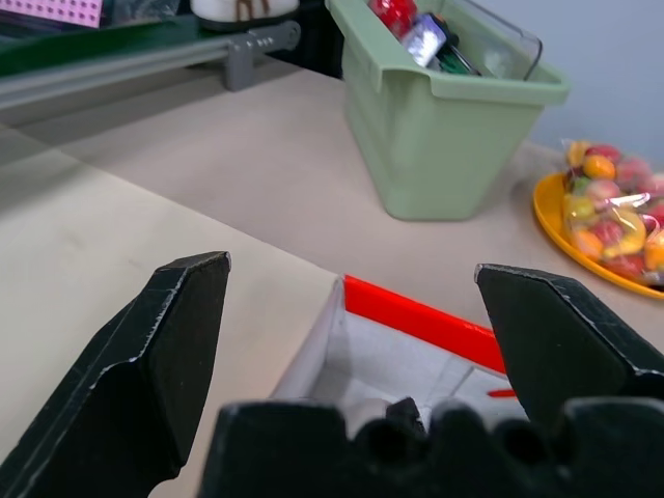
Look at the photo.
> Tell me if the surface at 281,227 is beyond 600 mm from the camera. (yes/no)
no
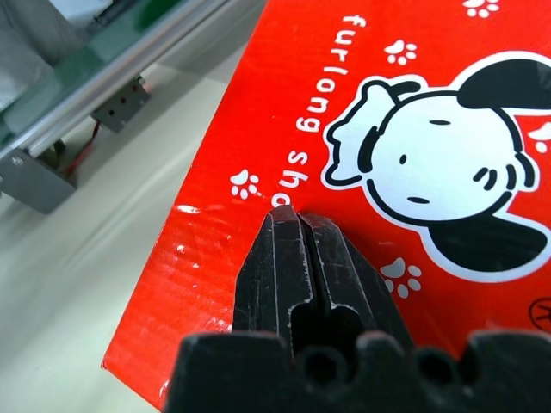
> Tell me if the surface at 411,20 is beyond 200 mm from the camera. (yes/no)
no
